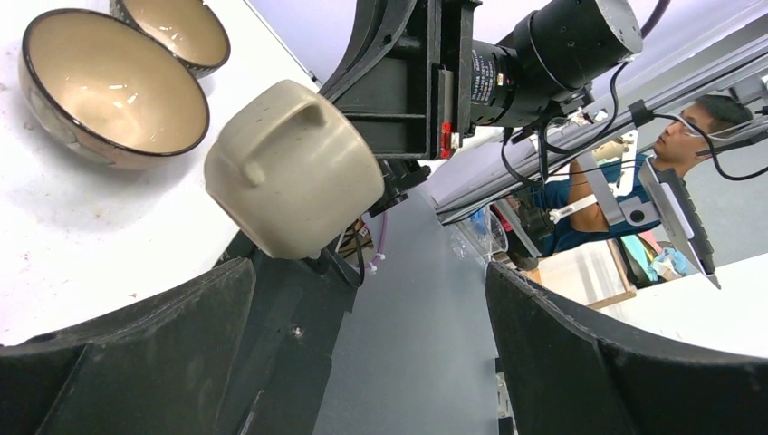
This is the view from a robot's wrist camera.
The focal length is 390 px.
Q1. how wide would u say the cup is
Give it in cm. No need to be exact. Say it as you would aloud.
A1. Six centimetres.

